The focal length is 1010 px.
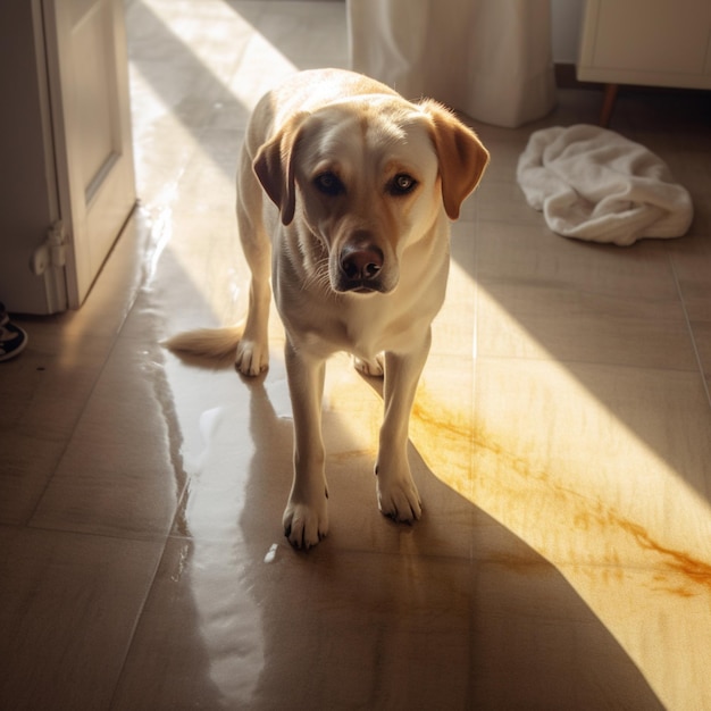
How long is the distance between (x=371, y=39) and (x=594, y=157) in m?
0.86

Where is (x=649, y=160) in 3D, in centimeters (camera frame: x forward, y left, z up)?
(301, -88, 58)

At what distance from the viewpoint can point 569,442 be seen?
2.13m

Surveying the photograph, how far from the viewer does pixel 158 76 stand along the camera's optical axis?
11.9ft

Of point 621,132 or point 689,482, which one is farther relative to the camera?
point 621,132

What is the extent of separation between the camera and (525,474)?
2.04m

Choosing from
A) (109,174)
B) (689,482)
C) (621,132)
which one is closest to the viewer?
(689,482)

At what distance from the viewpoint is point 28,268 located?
237cm

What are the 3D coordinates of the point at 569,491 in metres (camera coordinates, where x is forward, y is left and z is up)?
(2.01, -0.43, -0.27)

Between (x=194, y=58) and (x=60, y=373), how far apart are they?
1.89m

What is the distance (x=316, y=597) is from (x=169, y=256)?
4.11 ft

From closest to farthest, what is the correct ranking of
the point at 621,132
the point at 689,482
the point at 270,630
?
the point at 270,630, the point at 689,482, the point at 621,132

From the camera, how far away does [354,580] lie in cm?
180

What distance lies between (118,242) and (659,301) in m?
1.45

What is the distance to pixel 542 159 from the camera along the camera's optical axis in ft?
10.2

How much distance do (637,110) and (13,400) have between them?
7.75 feet

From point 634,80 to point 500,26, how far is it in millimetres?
463

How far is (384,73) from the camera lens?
3.36 meters

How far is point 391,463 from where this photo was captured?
75.3 inches

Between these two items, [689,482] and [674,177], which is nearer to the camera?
[689,482]

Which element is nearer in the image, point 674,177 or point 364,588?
point 364,588

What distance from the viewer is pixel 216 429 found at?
2.14m

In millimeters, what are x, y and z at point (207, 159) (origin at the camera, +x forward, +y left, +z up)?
(3141, 463, 612)
